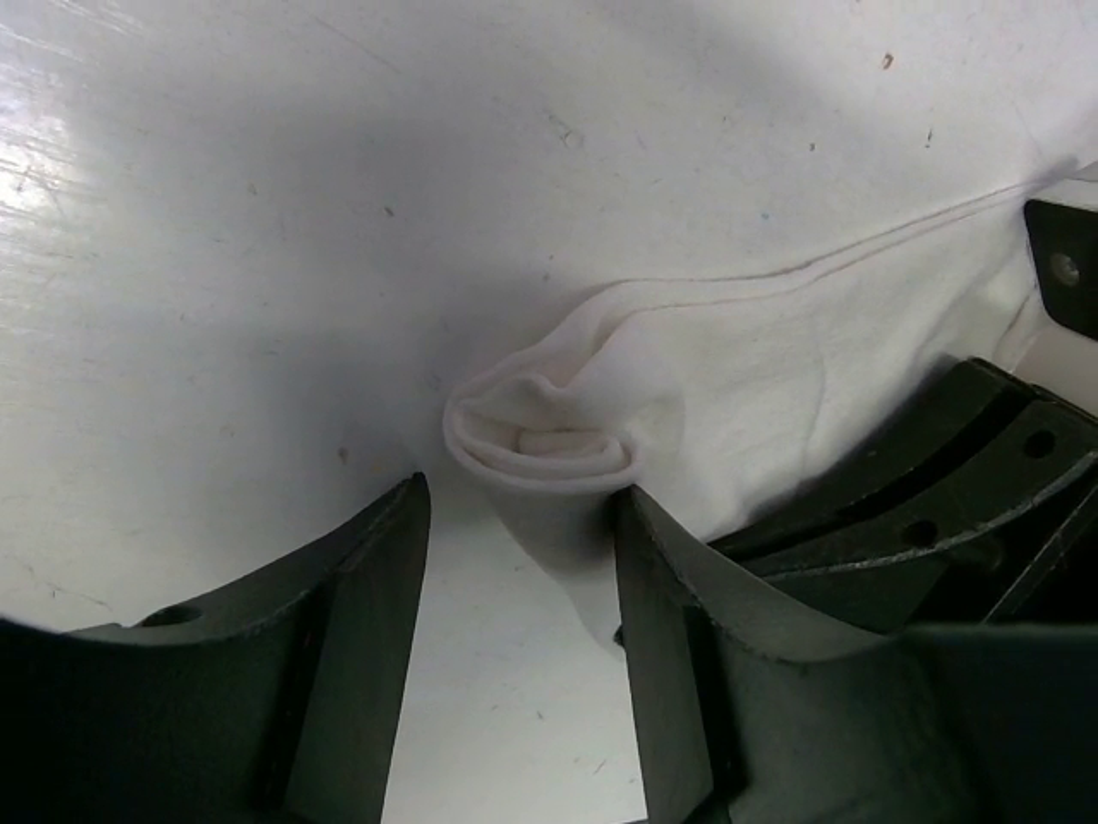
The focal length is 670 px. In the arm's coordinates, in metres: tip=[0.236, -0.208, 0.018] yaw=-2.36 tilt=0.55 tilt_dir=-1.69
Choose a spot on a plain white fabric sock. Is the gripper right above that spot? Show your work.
Plain white fabric sock: pixel (711, 393)
Going straight down, the gripper lands at: (519, 496)
Gap right in the picture ≈ 0.056 m
Gap up in the picture ≈ 0.009 m
Picture right, in the arm's axes = (cos(yaw), sin(yaw)) = (cos(-2.36), sin(-2.36)) = (-0.710, -0.704)
Picture up, in the arm's axes = (-sin(yaw), cos(yaw)) = (0.704, -0.710)
Move = gap right × picture right + gap up × picture up = 0.056 × (-0.710, -0.704) + 0.009 × (0.704, -0.710) = (-0.033, -0.046) m
Target = tip + move = (0.236, -0.208) + (-0.033, -0.046) = (0.203, -0.254) m
Distance to move = √((-0.033)² + (-0.046)²) = 0.057 m
Lined up (within 0.02 m)? 0.057 ≥ 0.02, so no
